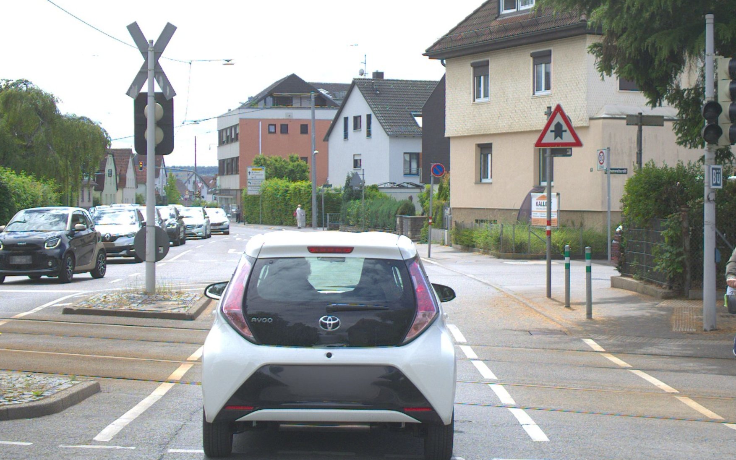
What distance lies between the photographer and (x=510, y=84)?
48472 millimetres

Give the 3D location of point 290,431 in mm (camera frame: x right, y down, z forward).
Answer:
(-456, 1178, 8444)

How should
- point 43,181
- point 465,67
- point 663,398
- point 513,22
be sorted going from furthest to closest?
point 43,181 → point 465,67 → point 513,22 → point 663,398

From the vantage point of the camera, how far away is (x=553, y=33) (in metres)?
45.0

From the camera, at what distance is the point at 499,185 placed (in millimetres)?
49393

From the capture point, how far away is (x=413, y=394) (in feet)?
28.0

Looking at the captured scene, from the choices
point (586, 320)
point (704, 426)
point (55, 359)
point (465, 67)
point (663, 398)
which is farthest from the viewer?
point (465, 67)

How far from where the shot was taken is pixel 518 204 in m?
48.3

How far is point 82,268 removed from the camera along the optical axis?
94.3ft

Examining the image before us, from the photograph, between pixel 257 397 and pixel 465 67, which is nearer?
pixel 257 397

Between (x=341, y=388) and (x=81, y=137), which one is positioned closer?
(x=341, y=388)

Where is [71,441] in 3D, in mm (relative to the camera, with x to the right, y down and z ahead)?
(-2020, 1433, 9799)

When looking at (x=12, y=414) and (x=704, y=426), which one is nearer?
(x=12, y=414)

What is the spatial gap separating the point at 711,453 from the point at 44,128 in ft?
200

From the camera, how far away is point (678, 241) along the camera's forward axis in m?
22.6

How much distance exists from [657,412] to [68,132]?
59.0 metres

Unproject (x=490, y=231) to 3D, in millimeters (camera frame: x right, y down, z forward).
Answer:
(3900, 39, 45757)

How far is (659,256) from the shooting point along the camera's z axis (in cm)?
2416

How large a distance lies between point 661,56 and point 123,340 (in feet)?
36.1

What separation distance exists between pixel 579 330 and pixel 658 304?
11.3 feet

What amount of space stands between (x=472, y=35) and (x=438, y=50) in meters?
1.83

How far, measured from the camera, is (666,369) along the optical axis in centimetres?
1529

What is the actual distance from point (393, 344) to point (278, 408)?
774 mm
